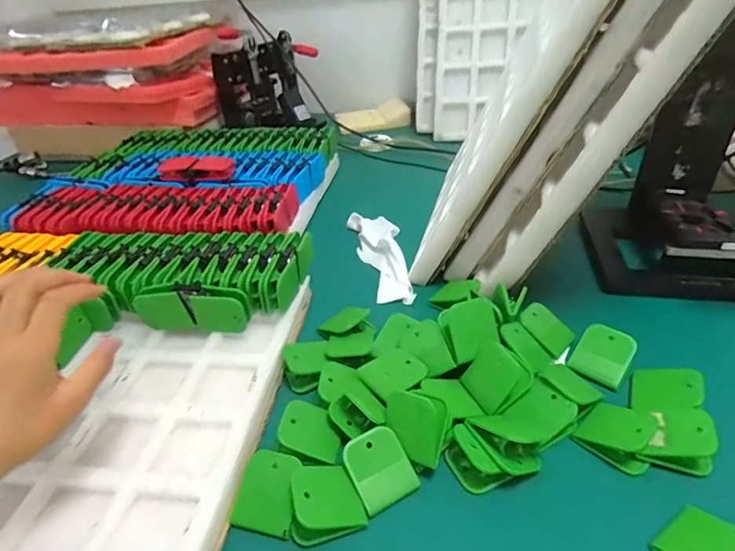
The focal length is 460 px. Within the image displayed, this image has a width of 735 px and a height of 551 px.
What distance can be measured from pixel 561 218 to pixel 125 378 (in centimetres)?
45.1

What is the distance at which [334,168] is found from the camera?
88.3 cm

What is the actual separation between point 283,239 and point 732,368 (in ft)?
1.722

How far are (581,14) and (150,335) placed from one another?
0.506 m

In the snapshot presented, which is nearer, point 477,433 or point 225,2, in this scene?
point 477,433

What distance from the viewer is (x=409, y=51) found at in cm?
107.8

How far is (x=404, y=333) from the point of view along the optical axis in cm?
46.7

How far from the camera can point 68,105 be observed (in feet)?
3.031

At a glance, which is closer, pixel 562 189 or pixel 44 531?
pixel 44 531

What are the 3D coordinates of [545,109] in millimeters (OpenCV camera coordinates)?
(163, -152, 419)

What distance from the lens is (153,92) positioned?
88.6 cm

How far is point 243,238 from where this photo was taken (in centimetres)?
56.5

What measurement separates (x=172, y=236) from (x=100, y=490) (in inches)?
12.21

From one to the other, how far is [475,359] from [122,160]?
69.1 centimetres

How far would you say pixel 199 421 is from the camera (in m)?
0.399

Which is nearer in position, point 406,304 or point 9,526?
point 9,526

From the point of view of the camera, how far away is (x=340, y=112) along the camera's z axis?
3.689ft

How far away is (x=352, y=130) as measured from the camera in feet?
3.506

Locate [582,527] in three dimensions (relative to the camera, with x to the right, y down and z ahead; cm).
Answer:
(15.9, 18.6, 33.9)

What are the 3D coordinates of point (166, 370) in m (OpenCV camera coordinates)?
(-0.201, 0.094, 0.456)

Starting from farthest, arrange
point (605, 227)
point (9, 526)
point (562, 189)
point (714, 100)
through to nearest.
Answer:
point (605, 227) → point (714, 100) → point (562, 189) → point (9, 526)

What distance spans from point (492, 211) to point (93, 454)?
1.478ft

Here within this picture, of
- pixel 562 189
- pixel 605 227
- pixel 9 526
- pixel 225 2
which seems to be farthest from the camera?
pixel 225 2
